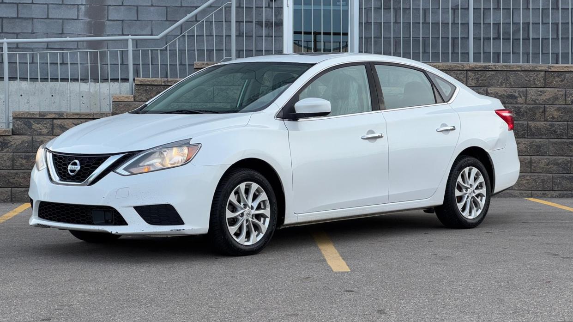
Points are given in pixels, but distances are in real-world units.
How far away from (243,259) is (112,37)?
5809mm

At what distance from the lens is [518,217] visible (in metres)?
8.57

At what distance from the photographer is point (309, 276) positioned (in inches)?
210

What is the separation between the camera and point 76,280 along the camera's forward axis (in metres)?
5.26

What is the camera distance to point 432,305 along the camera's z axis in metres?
4.53

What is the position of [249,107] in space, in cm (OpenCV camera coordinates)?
(-28, -41, 632)

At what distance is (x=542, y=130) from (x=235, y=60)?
520 centimetres

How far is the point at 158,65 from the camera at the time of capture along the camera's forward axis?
1200 centimetres

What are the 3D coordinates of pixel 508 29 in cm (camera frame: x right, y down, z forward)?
(349, -207, 1303)

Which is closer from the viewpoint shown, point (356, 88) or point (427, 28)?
point (356, 88)

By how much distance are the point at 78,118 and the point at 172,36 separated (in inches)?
126

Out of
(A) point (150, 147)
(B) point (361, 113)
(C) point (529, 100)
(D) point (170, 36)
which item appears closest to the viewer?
(A) point (150, 147)

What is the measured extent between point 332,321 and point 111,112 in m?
6.88

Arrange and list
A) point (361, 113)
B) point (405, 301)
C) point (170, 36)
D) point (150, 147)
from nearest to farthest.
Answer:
point (405, 301)
point (150, 147)
point (361, 113)
point (170, 36)

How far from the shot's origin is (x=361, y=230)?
7615mm

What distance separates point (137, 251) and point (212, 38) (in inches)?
272

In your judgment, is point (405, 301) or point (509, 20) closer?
point (405, 301)

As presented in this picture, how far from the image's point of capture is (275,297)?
186 inches

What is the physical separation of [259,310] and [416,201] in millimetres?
3061

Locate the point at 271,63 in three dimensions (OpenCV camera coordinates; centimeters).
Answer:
(-12, -82, 699)

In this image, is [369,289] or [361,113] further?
[361,113]

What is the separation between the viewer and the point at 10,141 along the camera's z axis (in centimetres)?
1013

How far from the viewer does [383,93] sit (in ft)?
23.2
